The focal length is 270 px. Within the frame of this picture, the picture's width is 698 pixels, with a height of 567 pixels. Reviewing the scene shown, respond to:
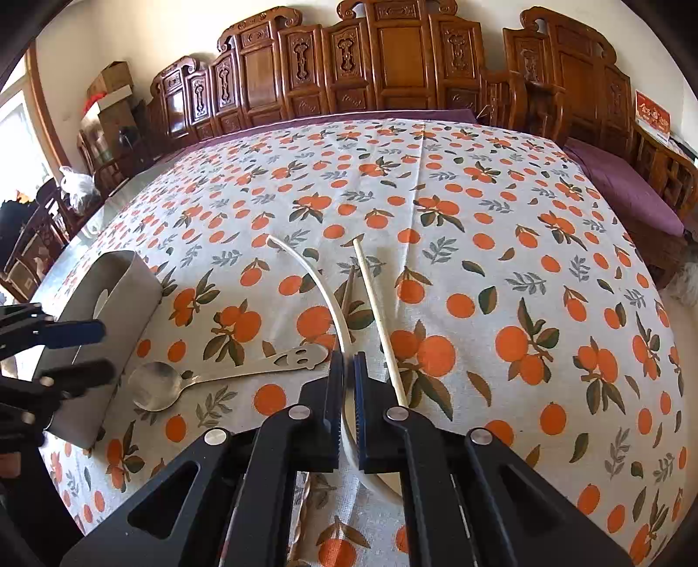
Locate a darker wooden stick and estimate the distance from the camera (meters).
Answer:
(347,287), 0.204 meters

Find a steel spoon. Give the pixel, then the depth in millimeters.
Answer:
(209, 377), 170 millimeters

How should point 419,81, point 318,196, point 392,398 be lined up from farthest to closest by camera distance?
point 419,81
point 318,196
point 392,398

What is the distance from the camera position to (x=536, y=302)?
168mm

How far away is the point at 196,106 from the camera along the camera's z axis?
1.151m

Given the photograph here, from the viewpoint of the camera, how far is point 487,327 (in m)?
0.164

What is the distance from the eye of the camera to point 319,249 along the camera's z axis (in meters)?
0.237

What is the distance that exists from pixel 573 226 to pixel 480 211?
0.119 m

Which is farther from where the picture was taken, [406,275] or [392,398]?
[406,275]

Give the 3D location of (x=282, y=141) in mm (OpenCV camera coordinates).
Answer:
(-138, -324, 489)

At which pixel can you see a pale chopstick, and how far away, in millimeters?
[377, 313], 185 millimeters

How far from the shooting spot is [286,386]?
0.527 ft

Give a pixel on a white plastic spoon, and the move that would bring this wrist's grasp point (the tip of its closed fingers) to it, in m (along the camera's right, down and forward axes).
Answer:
(318, 278), offset (-0.024, -0.049, 0.079)

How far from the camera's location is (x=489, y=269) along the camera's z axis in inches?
7.66

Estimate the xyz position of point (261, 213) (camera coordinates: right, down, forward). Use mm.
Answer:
(-103, -97, 299)

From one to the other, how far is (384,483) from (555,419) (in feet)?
0.361

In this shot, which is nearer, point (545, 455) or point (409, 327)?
point (545, 455)

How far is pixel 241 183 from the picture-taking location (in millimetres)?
373

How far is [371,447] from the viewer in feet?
0.222

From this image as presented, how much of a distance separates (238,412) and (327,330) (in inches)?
3.27

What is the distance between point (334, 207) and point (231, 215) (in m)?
0.138
